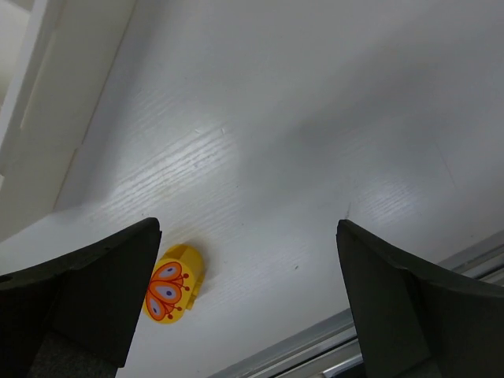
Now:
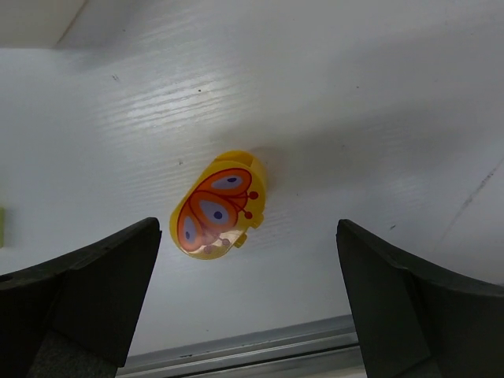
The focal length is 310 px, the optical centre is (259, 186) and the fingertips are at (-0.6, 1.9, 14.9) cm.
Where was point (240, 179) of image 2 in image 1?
[174, 268]
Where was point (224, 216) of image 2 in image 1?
[172, 292]
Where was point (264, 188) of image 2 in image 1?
[192, 269]
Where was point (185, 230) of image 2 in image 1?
[152, 307]
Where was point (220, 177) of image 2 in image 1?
[162, 270]
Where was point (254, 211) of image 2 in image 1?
[190, 285]
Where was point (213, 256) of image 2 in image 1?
[175, 319]
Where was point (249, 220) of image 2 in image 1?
[188, 291]
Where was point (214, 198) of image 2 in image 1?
[163, 283]
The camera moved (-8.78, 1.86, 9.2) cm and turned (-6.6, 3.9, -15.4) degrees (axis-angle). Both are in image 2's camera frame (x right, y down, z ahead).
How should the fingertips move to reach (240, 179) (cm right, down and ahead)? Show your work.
Same point in image 1: (174, 268)
Lens distortion: small
Corrected for the turn = (174, 268) rotated by (6.6, -3.9, 15.4) degrees = (139, 204)
Disparity in x = 139 - 240 = -101 px
Pixels from centre = 139 - 259 = -120 px
Depth = (focal length * move right - pixels from centre * move ahead) / disparity = (310 * (-8.78) - (-120) * 9.2) / (-101) = (-2721.8 - (-1104)) / (-101) = -1617.8 / (-101) = 16.0 cm
Right of the camera = (x - centre x) * depth / focal length = (240 - 259) * 16.0 / 310 = -1.0 cm
Down from the camera = (y - centre y) * depth / focal length = (179 - 186) * 16.0 / 310 = -0.4 cm
Offset = (right, down, depth) - fingertips = (-1.0, -0.4, 16.0) - (-0.6, 1.9, 14.9) = (-0.4, -2.3, 1.1) cm
Between the fingers? no
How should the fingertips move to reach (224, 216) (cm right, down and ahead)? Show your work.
Same point in image 1: (172, 292)
Lens distortion: small
Corrected for the turn = (172, 292) rotated by (6.6, -3.9, 15.4) degrees = (131, 227)
Disparity in x = 131 - 224 = -93 px
Pixels from centre = 131 - 259 = -128 px
Depth = (focal length * move right - pixels from centre * move ahead) / disparity = (310 * (-8.78) - (-128) * 9.2) / (-93) = (-2721.8 - (-1177.6)) / (-93) = -1544.2 / (-93) = 16.6 cm
Right of the camera = (x - centre x) * depth / focal length = (224 - 259) * 16.6 / 310 = -1.9 cm
Down from the camera = (y - centre y) * depth / focal length = (216 - 186) * 16.6 / 310 = 1.6 cm
Offset = (right, down, depth) - fingertips = (-1.9, 1.6, 16.6) - (-0.6, 1.9, 14.9) = (-1.3, -0.3, 1.7) cm
Between the fingers? maybe
